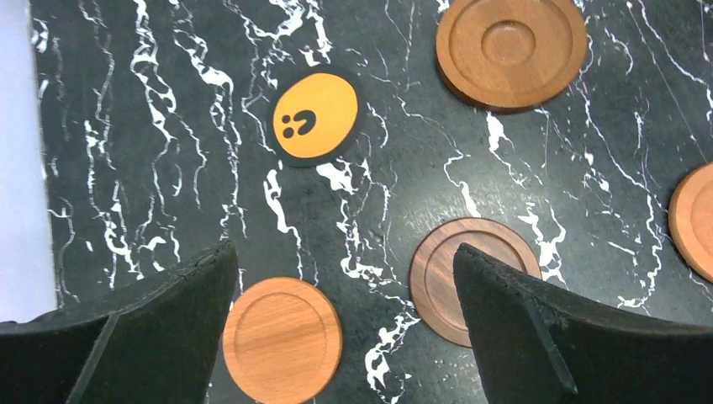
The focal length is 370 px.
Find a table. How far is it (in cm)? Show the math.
Location: (151, 127)
Endpoints: (50, 202), (667, 202)
Size in the image = 667 - 50 = 617 px
Real size ≈ 49.3 cm
Depth = focal length * real size / size in the image = 370 * 49.3 / 617 = 29.6 cm
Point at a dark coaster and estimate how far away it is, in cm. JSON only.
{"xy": [437, 281], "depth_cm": 25.5}
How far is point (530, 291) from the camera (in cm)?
9.1
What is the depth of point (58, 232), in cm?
31.5
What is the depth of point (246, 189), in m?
0.30
